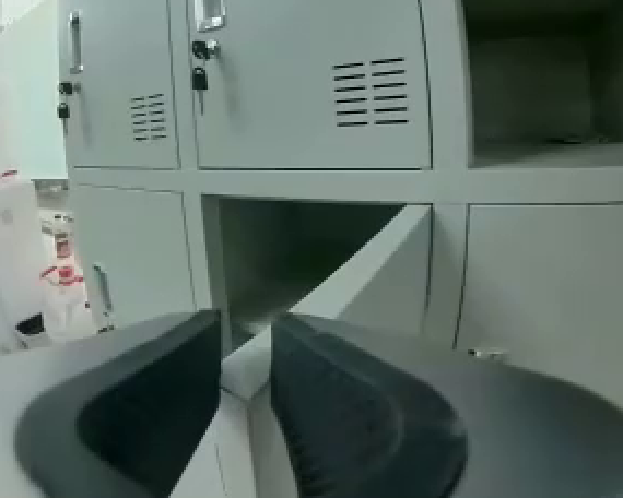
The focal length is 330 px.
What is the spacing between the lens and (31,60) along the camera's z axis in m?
1.522

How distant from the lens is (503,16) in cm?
41.3

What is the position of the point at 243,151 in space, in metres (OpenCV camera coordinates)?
(-0.073, -0.105, 0.346)

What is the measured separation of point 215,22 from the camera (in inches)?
11.68

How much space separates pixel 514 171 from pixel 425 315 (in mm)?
158

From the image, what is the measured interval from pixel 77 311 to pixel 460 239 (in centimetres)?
124.6

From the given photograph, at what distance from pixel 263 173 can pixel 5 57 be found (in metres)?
3.057

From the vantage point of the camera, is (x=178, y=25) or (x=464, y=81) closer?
(x=464, y=81)

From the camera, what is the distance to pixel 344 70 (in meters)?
0.280

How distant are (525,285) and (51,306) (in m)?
1.405

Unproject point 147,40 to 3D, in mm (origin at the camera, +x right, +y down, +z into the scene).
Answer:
(-210, -265, 334)

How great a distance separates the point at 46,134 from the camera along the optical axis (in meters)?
1.675

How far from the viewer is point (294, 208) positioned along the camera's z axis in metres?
0.750

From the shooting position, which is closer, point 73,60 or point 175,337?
point 175,337

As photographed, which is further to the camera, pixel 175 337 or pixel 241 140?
pixel 241 140

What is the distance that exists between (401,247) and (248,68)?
0.789 ft

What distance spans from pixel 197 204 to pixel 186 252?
0.246 ft

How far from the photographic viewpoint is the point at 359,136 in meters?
0.300

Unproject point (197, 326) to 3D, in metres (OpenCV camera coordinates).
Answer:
(-0.034, 0.025, 0.102)

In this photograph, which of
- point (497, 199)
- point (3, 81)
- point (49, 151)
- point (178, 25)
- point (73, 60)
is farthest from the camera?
point (49, 151)

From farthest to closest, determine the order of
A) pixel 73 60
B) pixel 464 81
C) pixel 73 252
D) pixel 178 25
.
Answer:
pixel 73 252, pixel 73 60, pixel 178 25, pixel 464 81

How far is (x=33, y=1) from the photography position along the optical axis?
4.459 ft

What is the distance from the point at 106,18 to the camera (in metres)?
0.342
